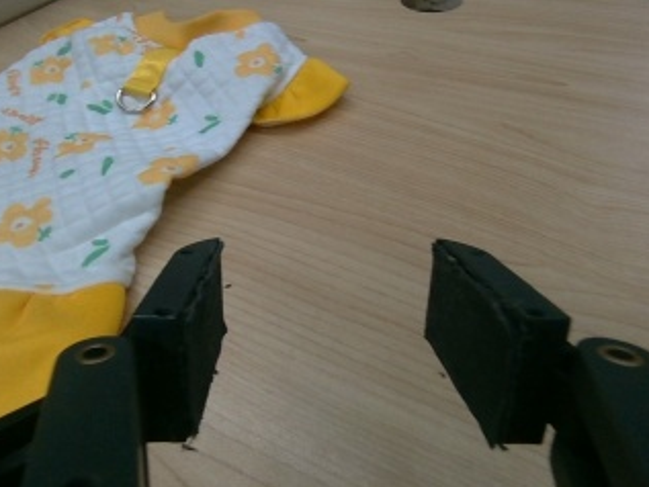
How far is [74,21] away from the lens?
35.0 cm

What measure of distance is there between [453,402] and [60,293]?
14.9cm

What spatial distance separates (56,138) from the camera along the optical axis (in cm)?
23.3

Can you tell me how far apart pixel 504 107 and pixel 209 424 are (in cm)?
23.4

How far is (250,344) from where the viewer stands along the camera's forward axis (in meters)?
0.167

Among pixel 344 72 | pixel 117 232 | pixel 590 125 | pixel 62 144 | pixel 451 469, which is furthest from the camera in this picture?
pixel 344 72

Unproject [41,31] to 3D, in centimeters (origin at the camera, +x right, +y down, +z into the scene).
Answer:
(-24.1, -18.1, 35.8)

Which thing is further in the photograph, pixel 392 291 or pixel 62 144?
pixel 62 144

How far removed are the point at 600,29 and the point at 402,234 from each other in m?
0.250

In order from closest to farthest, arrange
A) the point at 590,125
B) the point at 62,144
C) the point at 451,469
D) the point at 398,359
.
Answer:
the point at 451,469 < the point at 398,359 < the point at 62,144 < the point at 590,125

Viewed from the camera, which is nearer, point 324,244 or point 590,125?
point 324,244

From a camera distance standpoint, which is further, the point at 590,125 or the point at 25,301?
the point at 590,125

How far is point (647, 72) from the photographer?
0.288m

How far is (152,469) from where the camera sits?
0.452 ft

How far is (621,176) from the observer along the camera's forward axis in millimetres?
226

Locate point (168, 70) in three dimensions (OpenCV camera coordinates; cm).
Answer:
(-9.7, -10.8, 26.9)

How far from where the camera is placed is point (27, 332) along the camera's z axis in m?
0.149

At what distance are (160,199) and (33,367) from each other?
0.089m

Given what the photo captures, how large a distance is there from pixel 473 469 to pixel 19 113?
0.293 m

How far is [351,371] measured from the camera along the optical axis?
0.161m

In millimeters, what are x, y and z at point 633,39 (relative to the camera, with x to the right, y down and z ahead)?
(207, -137, 316)

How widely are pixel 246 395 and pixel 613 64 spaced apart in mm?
303

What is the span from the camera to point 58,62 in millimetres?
278
